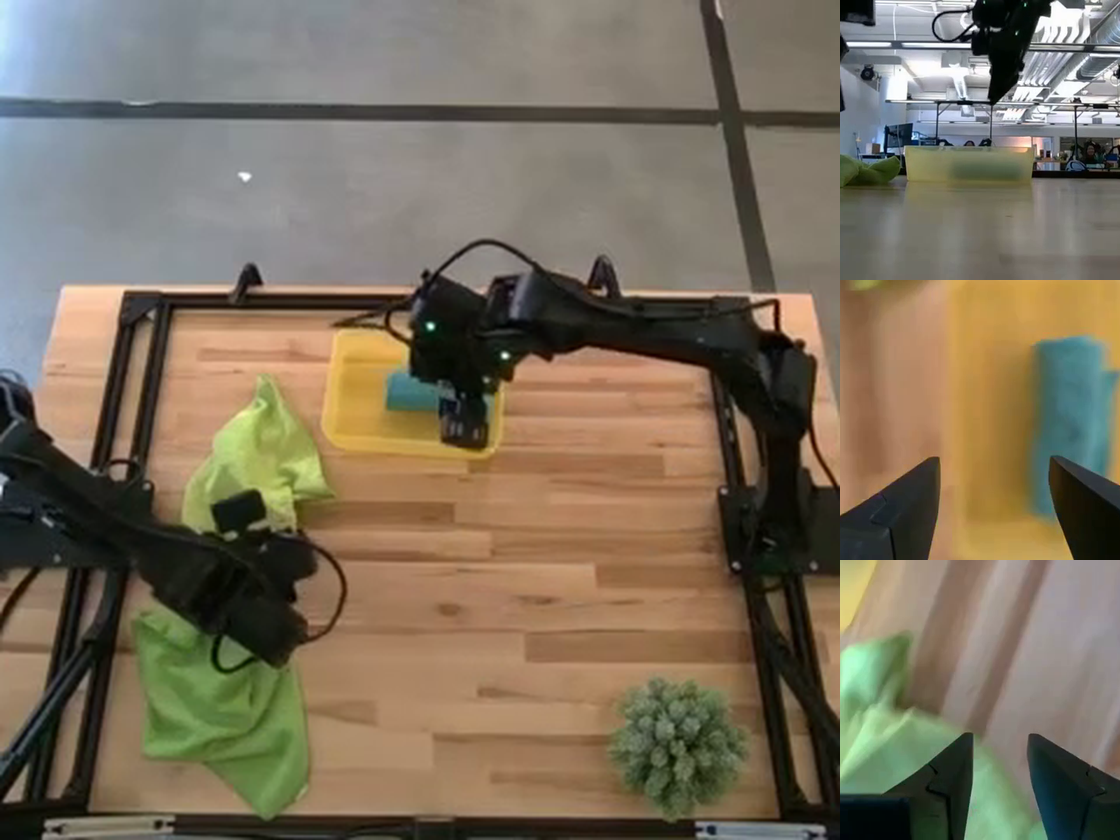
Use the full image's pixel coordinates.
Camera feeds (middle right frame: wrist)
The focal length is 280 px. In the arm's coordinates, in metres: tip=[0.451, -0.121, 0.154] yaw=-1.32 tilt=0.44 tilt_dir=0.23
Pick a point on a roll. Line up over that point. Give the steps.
Roll: pixel (1070, 419)
Going straight down, the gripper lands at: (977, 454)
Offset right in the picture ≈ 0.075 m
Offset up in the picture ≈ 0.030 m
Picture right, in the arm's axes = (cos(yaw), sin(yaw)) = (cos(-1.32), sin(-1.32)) = (0.248, -0.969)
Picture up, in the arm's axes = (-sin(yaw), cos(yaw)) = (0.969, 0.248)
Move = offset right × picture right + offset up × picture up = 0.075 × (0.248, -0.969) + 0.030 × (0.969, 0.248) = (0.048, -0.065) m
New position = tip + move = (0.451, -0.121) + (0.048, -0.065) = (0.499, -0.186) m
Length of the move = √(0.048² + (-0.065)²) = 0.081 m
Already lined up (within 0.02 m)? 0.081 ≥ 0.02, so no
